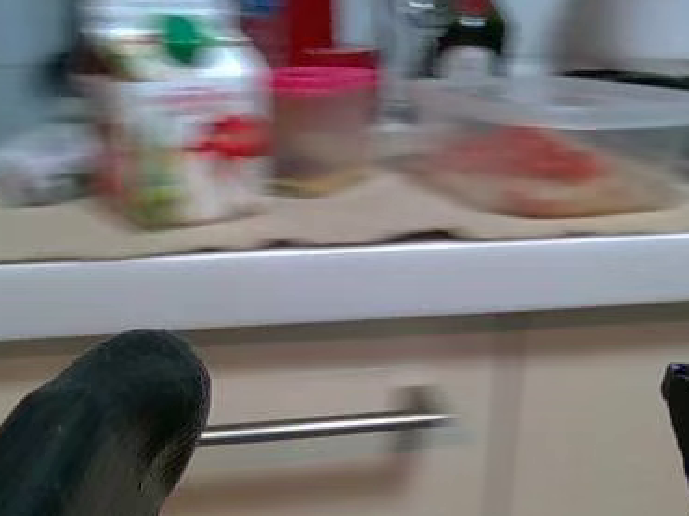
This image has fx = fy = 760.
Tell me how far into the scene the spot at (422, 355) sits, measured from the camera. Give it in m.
~0.384 m
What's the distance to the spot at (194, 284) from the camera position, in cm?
~34.3 cm
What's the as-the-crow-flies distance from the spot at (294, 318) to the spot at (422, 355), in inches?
~2.9 in
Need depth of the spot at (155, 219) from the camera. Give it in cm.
~37.0 cm
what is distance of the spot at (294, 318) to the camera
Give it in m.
~0.355 m
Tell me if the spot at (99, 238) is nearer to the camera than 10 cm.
no
